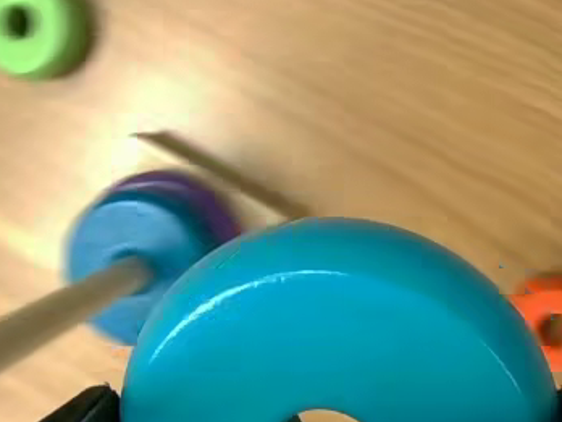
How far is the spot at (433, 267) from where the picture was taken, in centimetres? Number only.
8.3
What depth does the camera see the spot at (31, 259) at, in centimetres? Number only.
34.4
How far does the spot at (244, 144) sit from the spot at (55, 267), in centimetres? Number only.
12.3
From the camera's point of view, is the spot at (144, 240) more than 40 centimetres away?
No
